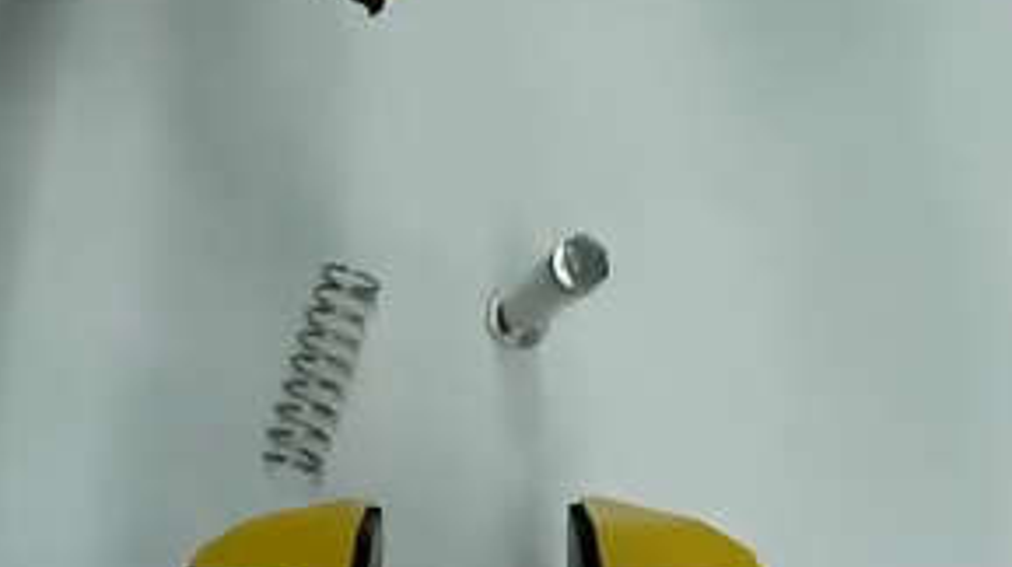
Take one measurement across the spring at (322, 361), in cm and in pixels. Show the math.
True size ~ 5.3 cm
Opposite edges: (291, 467), (351, 266)
Size in the image = sqrt((351 - 291)**2 + (467 - 266)**2) = 210 px
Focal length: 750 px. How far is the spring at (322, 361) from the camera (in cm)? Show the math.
Depth = focal length * true size / size in the image = 750 * 5.3 / 210 = 18.9 cm
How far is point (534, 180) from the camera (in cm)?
20.5
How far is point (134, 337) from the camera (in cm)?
17.4
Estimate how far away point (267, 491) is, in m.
0.17
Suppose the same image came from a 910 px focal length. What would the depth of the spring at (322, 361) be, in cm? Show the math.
Depth = focal length * true size / size in the image = 910 * 5.3 / 210 = 23.0 cm
